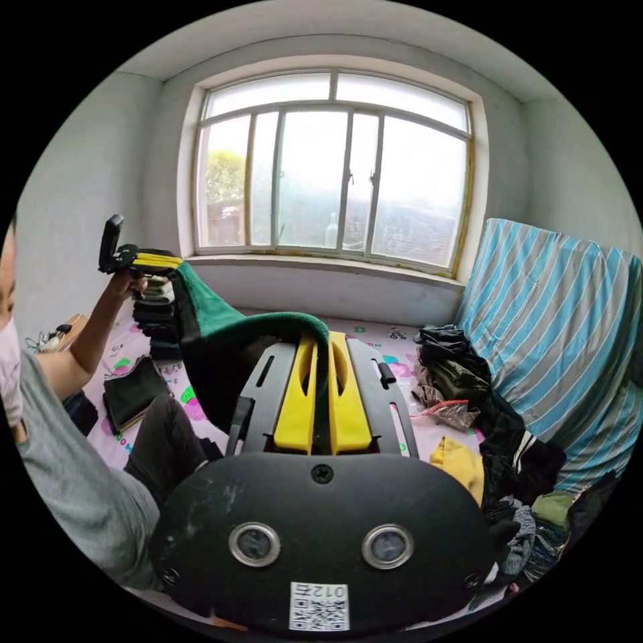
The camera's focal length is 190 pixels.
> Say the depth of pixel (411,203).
1.11 meters
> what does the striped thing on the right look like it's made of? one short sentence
it looks like the striped cover is made of fabric.
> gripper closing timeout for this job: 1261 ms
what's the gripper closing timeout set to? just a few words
1261 ms
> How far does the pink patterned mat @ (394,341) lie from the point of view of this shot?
1.19 meters
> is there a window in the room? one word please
yes
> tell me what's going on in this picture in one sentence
a person in a grey top and a face mask is sitting on a patterned floor covering among piles of clothes, while grippers hold up a dark and green piece of fabric.
